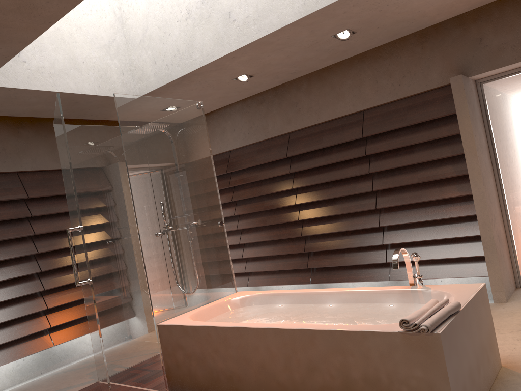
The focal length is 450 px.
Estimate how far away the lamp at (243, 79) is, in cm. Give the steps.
Opposite edges: (233, 78), (251, 78)
Physical size: about 17.4 cm
Size in pixels = 251 - 233 = 18 px
Depth = focal length * physical size / size in pixels = 450 * 17.4 / 18 = 435.0 cm
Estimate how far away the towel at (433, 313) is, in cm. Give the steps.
Opposite edges: (408, 331), (456, 301)
Physical size: about 27.3 cm
Size in pixels = sqrt((456 - 408)^2 + (331 - 301)^2) = 57 px
Depth = focal length * physical size / size in pixels = 450 * 27.3 / 57 = 215.5 cm
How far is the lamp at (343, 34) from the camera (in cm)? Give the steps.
Opposite edges: (331, 35), (356, 32)
Physical size: about 20.8 cm
Size in pixels = sqrt((356 - 331)^2 + (35 - 32)^2) = 25 px
Depth = focal length * physical size / size in pixels = 450 * 20.8 / 25 = 374.4 cm
